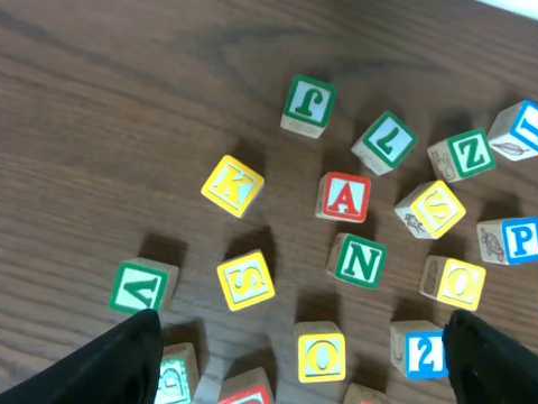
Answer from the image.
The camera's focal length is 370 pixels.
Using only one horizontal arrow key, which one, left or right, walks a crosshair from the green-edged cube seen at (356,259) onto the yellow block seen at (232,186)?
left

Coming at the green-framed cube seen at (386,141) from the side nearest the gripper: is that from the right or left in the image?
left

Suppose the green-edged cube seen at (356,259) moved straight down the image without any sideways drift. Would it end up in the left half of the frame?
no

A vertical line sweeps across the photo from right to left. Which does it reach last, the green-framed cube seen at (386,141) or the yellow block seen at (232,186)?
the yellow block

